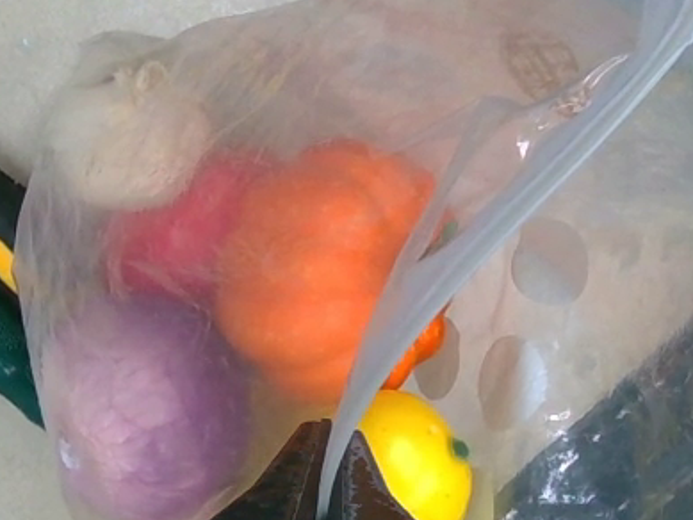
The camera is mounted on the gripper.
Which is more close to camera, the spot at pixel x=143, y=469 or the spot at pixel x=4, y=337?
the spot at pixel x=143, y=469

So how far away from us is the spot at pixel x=234, y=4 in this picture?
319 millimeters

Which lies at a shorter distance from the camera: the spot at pixel x=16, y=221 or the spot at pixel x=129, y=321?
the spot at pixel x=129, y=321

Taking the spot at pixel x=248, y=250 as the reference, how far behind it is the spot at pixel x=127, y=20 in depth?
87 millimeters

Estimate the true distance between the spot at pixel x=234, y=4 and the spot at pixel x=16, y=221.
122 millimeters

The spot at pixel x=143, y=469 and the spot at pixel x=127, y=20: distance?
179 millimeters

